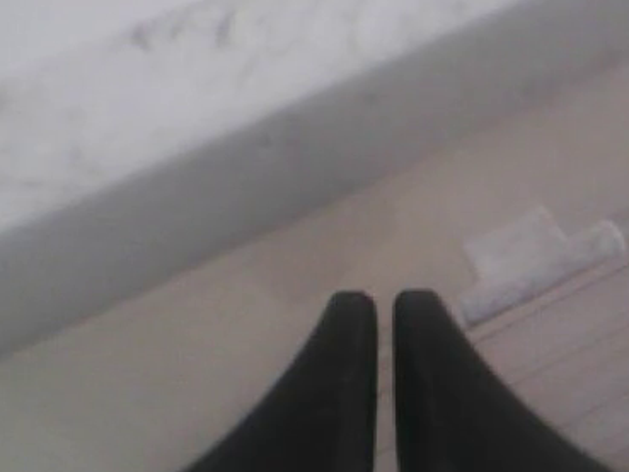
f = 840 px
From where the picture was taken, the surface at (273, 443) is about 7.8 centimeters away.
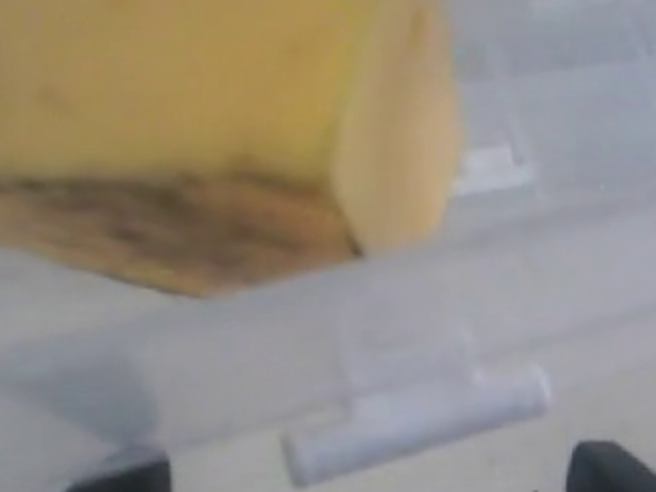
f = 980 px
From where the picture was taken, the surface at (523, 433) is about 28.4 centimeters away.
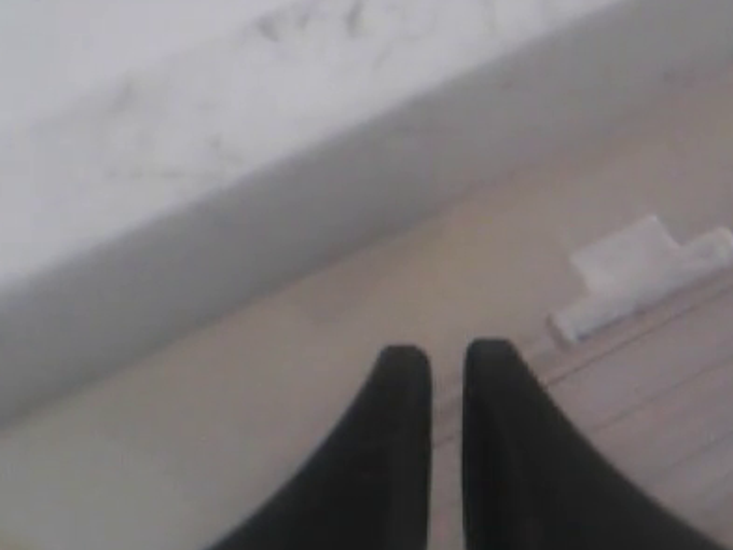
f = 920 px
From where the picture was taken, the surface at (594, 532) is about 7.4 centimeters away.
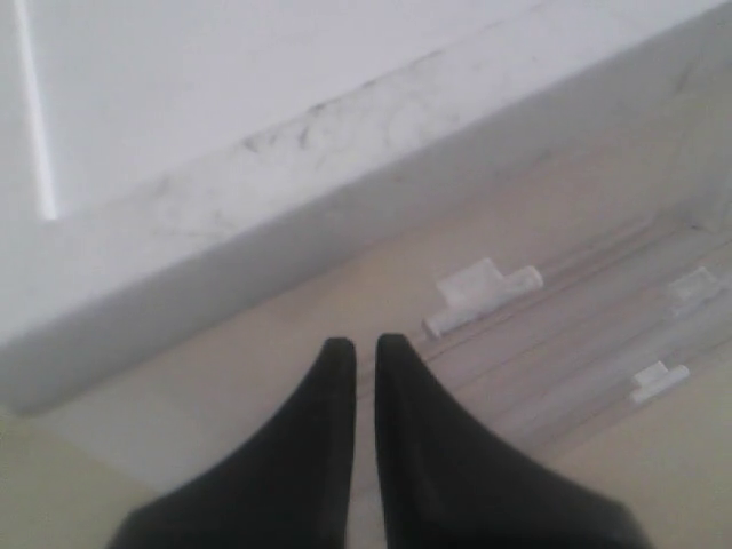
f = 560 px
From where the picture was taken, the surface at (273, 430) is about 8.1 centimeters away.
